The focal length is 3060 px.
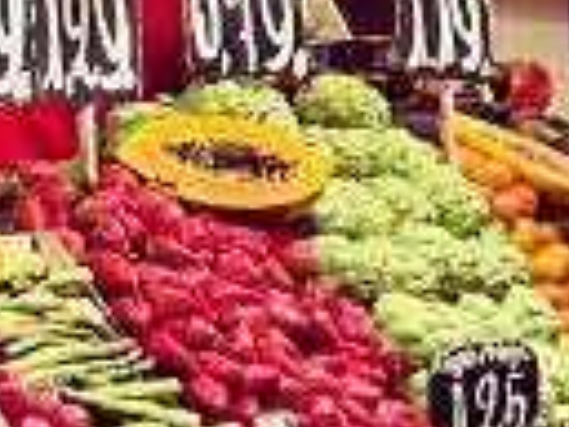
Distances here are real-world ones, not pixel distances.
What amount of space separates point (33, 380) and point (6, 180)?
645 mm

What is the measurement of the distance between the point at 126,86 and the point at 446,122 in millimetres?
973

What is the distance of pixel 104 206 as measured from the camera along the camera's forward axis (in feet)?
12.1

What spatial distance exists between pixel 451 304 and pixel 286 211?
0.83ft

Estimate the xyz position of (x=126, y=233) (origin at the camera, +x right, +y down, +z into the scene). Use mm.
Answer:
(-187, 24, 3653)

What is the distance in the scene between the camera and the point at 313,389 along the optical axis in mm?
3508

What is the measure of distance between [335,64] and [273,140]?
115cm

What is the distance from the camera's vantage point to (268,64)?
4.18 m

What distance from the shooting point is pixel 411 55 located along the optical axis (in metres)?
4.28

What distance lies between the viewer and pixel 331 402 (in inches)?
137

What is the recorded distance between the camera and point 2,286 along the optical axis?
10.9 feet

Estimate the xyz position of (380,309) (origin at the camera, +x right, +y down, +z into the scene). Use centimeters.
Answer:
(12, 12, 390)

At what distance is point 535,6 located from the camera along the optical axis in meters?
8.24

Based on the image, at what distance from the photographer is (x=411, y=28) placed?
4292 mm

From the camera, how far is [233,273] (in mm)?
3746

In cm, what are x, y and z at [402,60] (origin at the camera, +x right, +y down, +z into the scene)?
(16, -21, 428)
